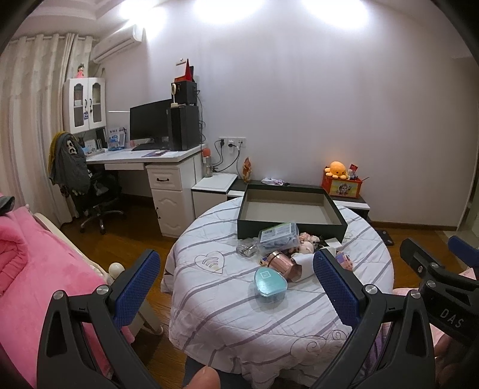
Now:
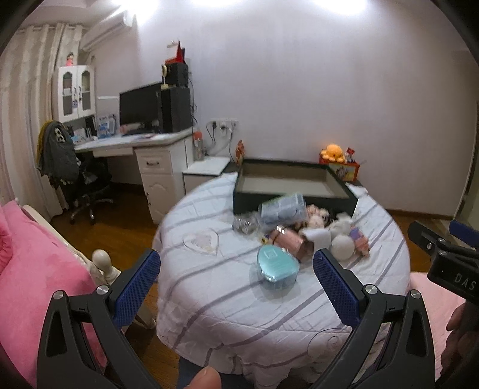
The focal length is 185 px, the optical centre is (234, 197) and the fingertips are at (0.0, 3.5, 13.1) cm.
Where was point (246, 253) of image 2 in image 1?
[246, 273]
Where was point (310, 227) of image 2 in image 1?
[301, 252]
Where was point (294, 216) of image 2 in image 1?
[287, 243]
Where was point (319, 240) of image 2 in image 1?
[306, 264]
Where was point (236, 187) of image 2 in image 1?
[240, 214]
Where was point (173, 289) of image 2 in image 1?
[186, 300]
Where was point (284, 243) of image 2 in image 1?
[277, 266]
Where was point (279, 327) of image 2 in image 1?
[269, 332]
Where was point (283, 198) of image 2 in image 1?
[280, 227]
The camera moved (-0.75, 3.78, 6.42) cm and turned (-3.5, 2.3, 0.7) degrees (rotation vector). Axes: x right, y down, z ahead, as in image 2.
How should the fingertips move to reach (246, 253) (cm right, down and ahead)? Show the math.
Match in image 1: (246, 273)
Lens distortion: small
Corrected for the turn = (246, 273) rotated by (3.5, -2.3, -0.7) degrees = (239, 260)
Parallax in x = 239 - 246 = -7 px, too small to triangulate
Estimated depth: about 29.0 cm
Right of the camera: about 1.9 cm
Down from the camera: about 9.2 cm
Offset = (right, down, depth) - fingertips = (1.9, 9.2, 29.0) - (0.0, 3.5, 13.1) = (1.9, 5.7, 15.9) cm
Would closing now pinch that exact spot? no
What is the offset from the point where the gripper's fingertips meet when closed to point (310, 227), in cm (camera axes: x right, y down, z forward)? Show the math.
Match in image 1: (301, 252)
Lens distortion: too large to triangulate
Estimated depth: about 31.4 cm
Right of the camera: about 13.8 cm
Down from the camera: about 5.5 cm
Offset = (right, down, depth) - fingertips = (13.8, 5.5, 31.4) - (0.0, 3.5, 13.1) = (13.8, 2.0, 18.3) cm
Would closing now pinch that exact spot? no
